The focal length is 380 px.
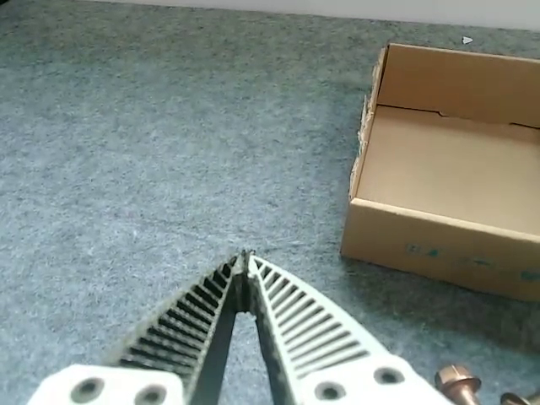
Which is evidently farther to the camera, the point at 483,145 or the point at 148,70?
the point at 148,70

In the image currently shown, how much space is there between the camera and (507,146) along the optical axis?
271mm

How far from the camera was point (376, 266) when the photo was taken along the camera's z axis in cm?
21.9

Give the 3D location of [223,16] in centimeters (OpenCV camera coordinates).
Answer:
(-5.2, -20.8, 42.7)

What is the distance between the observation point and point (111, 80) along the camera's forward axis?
0.356 m

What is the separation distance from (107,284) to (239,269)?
0.134 meters

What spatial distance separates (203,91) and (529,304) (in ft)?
0.929

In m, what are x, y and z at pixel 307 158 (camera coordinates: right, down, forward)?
(0.027, -0.033, 0.278)

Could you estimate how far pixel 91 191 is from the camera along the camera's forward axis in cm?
26.8

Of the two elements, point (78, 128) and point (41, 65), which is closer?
point (78, 128)

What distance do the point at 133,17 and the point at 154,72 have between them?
0.125 m

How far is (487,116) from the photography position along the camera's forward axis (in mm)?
285

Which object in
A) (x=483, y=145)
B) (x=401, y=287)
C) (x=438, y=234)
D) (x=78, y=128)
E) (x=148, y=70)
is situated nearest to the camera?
(x=438, y=234)

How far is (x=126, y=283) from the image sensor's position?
22.0 centimetres

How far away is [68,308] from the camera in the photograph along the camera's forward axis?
213 mm

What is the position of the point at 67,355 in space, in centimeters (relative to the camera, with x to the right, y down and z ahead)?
(-10.4, 7.8, 19.6)

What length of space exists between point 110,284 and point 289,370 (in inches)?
6.76

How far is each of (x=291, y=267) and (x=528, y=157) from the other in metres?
0.186

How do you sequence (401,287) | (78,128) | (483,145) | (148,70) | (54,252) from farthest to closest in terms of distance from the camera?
(148,70) → (78,128) → (483,145) → (54,252) → (401,287)

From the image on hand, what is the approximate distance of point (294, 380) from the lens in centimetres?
7.6

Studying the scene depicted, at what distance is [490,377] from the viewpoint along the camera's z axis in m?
0.179

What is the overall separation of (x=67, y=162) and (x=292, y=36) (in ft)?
0.809

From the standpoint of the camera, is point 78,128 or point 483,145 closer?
point 483,145
